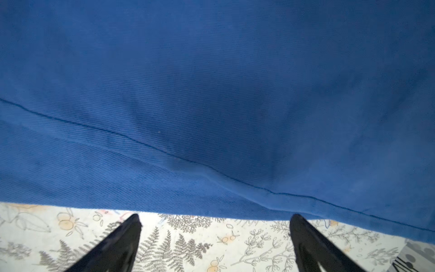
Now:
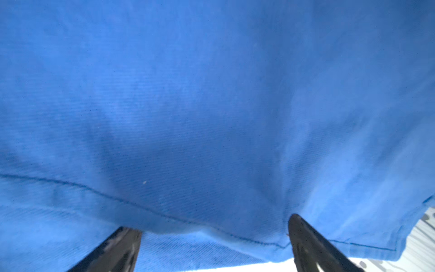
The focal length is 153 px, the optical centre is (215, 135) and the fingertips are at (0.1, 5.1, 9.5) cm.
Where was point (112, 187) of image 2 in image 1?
[138, 135]
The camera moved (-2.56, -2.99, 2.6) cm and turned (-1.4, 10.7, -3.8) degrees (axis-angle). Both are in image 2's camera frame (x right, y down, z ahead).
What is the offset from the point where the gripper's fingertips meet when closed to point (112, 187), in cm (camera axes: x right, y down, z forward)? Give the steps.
Same point in image 1: (138, 135)
Lens distortion: small
Without the rotation = (138, 135) rotated by (1.4, -10.7, 3.8) degrees = (98, 124)
Parallax in y = 124 − 187 = -63 px
Pixels from centre = 124 − 135 = -11 px
Depth = (focal length × move down − pixels from centre × move ahead) / parallax = (153 × (-2.99) − (-11) × 2.6) / (-63) = (-457.47 − (-28.6)) / (-63) = -428.87 / (-63) = 6.8 cm
Right of the camera = (x − centre x) × depth / focal length = (112 − 215) × 6.8 / 153 = -4.6 cm
Down from the camera = (y − centre y) × depth / focal length = (187 − 135) × 6.8 / 153 = 2.3 cm
From the fingertips = (right, down, depth) − fingertips = (-4.6, 2.3, 6.8) − (0.1, 5.1, 9.5) = (-4.7, -2.8, -2.7) cm
Between the fingers? no
